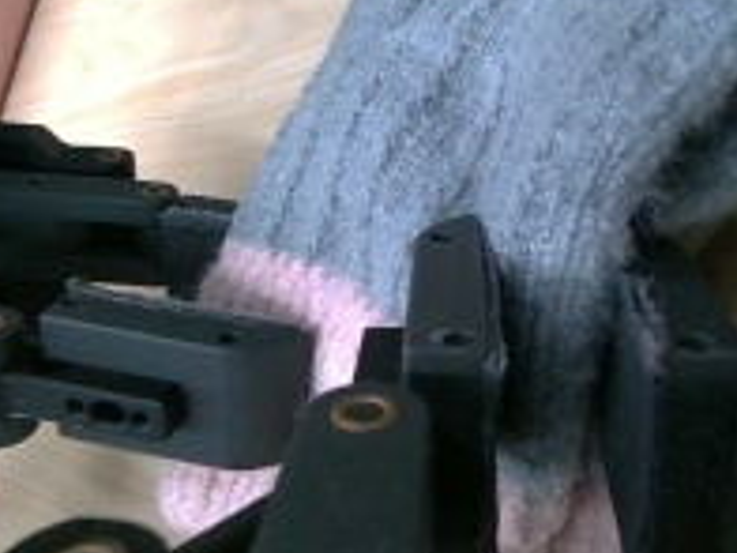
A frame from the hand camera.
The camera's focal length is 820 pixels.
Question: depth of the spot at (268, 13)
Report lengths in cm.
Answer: It's roughly 24 centimeters from the lens.

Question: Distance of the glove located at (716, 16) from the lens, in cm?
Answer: The glove located at (716, 16) sits about 8 centimeters away.

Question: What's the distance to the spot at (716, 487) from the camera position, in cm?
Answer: The camera is 7 centimeters from the spot at (716, 487).

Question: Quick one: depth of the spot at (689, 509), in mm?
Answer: Maybe 73 millimeters.

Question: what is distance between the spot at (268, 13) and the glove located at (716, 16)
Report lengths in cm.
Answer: Best guess: 18 centimeters.

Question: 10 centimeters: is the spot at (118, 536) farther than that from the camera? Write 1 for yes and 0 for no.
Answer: 0

